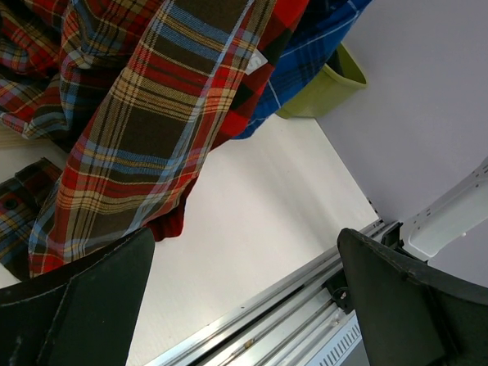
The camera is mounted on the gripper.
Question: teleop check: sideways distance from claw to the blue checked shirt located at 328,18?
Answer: Probably 7 centimeters to the right.

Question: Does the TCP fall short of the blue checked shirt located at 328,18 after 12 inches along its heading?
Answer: no

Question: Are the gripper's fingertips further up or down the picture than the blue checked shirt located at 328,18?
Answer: In the picture, the gripper's fingertips appear further down.

